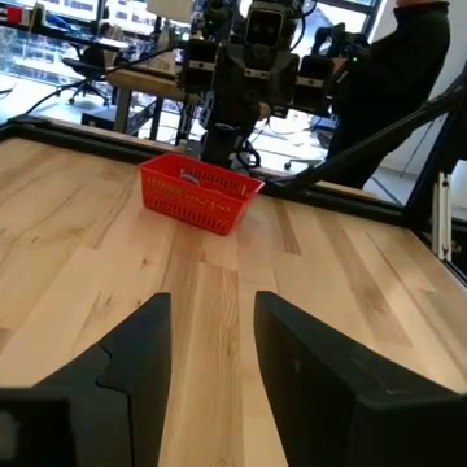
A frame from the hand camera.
**Question:** Would you say the small red square plastic bin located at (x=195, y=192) is less than 80 centimetres from the gripper's fingertips? Answer yes or no.
**Answer:** Yes.

